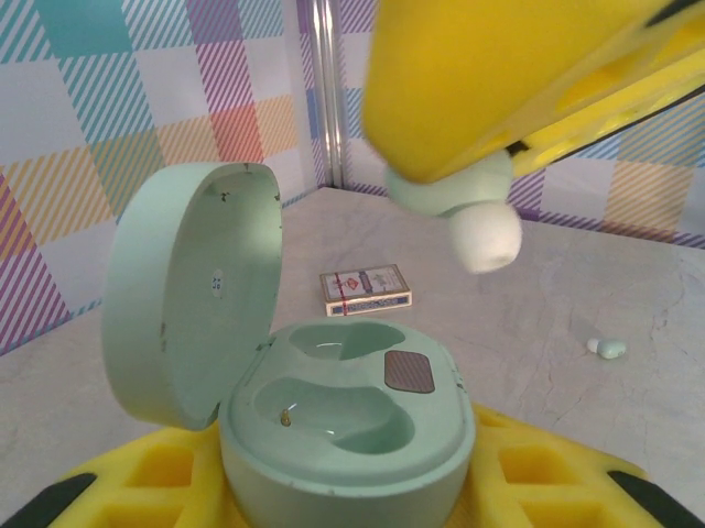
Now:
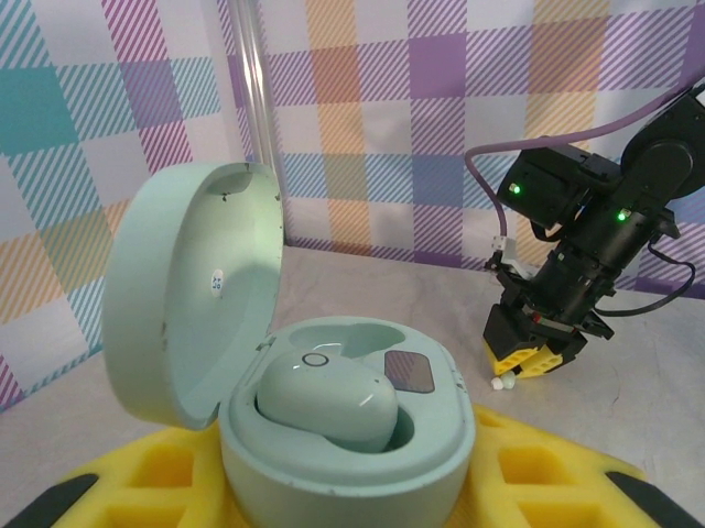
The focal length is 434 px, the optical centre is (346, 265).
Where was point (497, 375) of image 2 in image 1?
[594, 336]
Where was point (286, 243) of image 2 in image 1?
[343, 188]
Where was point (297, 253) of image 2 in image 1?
[356, 198]
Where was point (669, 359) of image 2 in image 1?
out of view
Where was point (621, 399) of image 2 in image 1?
out of view
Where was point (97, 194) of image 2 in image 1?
[150, 112]
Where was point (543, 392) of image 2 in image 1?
[651, 361]
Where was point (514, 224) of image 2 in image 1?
[610, 176]
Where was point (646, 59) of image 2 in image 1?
out of view
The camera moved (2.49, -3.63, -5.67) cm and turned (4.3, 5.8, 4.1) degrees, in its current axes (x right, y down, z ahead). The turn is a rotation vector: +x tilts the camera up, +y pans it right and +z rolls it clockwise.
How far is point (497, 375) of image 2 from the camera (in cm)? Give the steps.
Match in image 1: (594, 336)
Lens distortion: small
Without the rotation = (594, 336) rotated by (-4.3, -5.8, -4.1) degrees = (547, 350)
Shift in x = 547 - 497 = 50 px
Pixels from centre = 547 - 346 = 201 px
Depth = (focal length * move right - pixels from centre * move ahead) / shift = (434 * 2.49 - 201 * (-5.67)) / 50 = (1080.66 - (-1139.67)) / 50 = 2220.33 / 50 = 44.4 cm
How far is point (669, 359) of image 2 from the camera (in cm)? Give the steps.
Match in image 1: out of view, so can't triangulate
Estimated depth: about 45.3 cm
